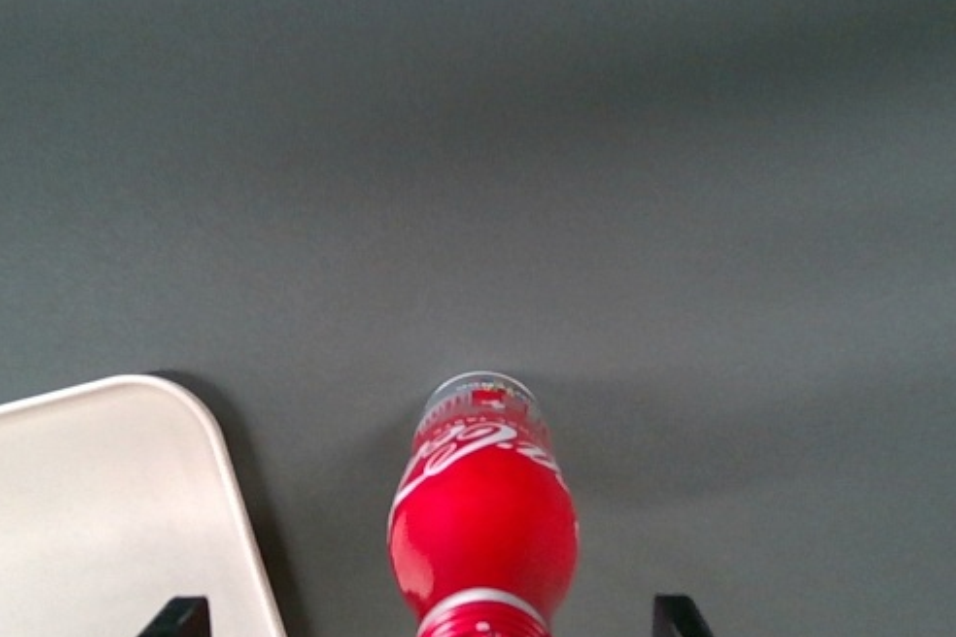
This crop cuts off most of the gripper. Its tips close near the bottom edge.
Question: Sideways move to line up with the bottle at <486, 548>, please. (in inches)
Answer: Right: 0.5 inches

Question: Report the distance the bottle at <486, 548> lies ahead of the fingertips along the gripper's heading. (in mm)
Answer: 11 millimetres

